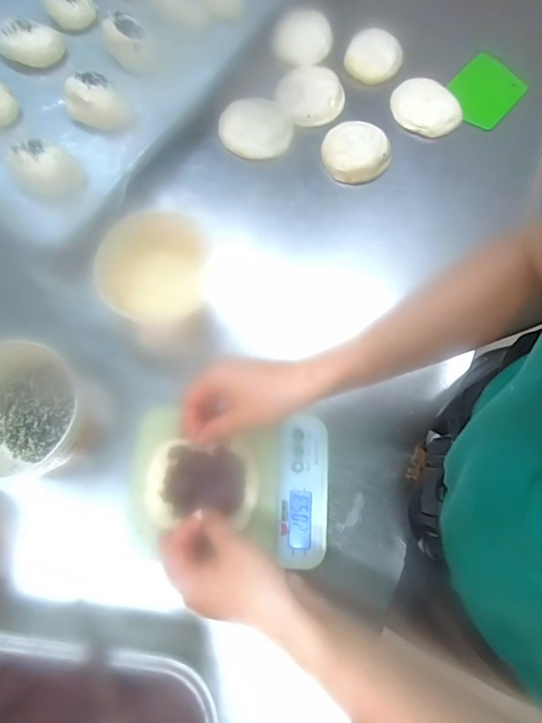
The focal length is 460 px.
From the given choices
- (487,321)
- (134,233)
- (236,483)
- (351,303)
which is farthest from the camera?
(351,303)

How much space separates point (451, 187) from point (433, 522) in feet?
1.451

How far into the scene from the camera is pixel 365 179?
59.4 cm

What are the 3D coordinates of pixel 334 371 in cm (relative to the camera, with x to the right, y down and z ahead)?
(5.2, 0.8, 37.7)

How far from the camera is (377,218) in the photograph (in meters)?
0.586

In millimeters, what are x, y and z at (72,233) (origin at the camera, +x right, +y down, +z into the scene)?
(-232, -150, 542)

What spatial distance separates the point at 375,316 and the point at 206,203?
0.856ft

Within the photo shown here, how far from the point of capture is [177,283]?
0.538 m

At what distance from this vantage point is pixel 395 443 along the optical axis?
50.3 cm

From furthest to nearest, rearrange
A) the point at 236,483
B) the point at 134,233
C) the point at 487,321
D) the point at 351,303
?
the point at 351,303
the point at 134,233
the point at 236,483
the point at 487,321

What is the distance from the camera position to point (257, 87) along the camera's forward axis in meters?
0.664

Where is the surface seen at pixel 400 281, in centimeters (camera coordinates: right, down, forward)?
(16.3, -10.0, 57.8)

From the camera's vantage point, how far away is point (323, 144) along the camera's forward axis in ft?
1.990

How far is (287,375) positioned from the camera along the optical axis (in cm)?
38.6

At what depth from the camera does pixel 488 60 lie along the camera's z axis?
651mm

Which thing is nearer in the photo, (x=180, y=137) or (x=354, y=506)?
(x=354, y=506)

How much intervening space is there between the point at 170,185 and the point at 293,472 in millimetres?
399

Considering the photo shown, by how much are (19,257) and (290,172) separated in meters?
0.351

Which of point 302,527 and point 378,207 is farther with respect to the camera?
point 378,207

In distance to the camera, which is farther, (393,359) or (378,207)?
(378,207)

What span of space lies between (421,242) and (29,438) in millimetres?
502

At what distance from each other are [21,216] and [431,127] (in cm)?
53.9

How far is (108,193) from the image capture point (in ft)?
1.768
